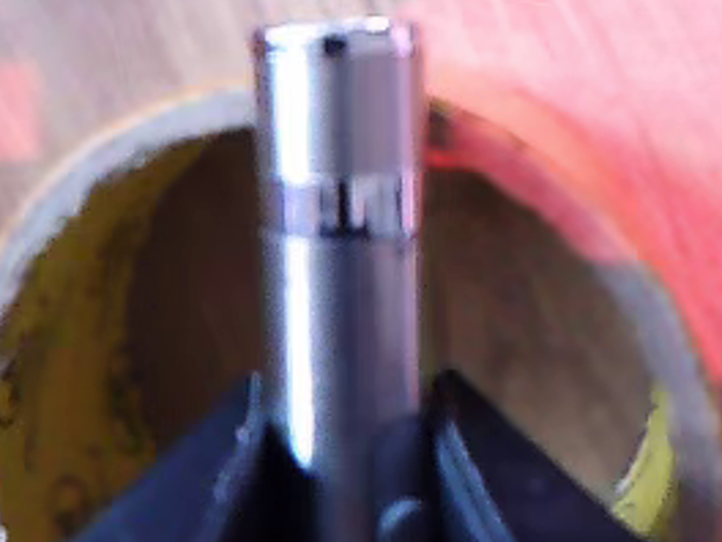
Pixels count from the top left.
Q: How far does the laser pointer seen at (337, 198) lie from the point of view of this shot in centimeters? A rough figure will do.
A: about 11 cm
Q: How far does the spot at (25, 64) lie from the point of view of this shot in centimeters? A rough figure will do.
A: about 18 cm
Q: How far does the spot at (315, 179) lie from the point of view of this shot in centimeters? A rough figure will do.
A: about 11 cm
Q: How far does the spot at (132, 461) lie from the point of view of this shot in centimeters? A rough figure will do.
A: about 18 cm
Q: How far does the spot at (608, 329) lie from the point of view of this shot in centimeters? A rough figure will do.
A: about 18 cm
Q: How far does the spot at (190, 537) lie from the point of view of this shot in centimeters? A rough figure will do.
A: about 10 cm
Q: Tell me the distance from the viewpoint to the spot at (515, 390). In centimeters, please. A rough figure will do.
A: about 18 cm
Q: Checking: how far is the spot at (157, 132) from my camera right now in centimeters? A rough figure will do.
A: about 13 cm
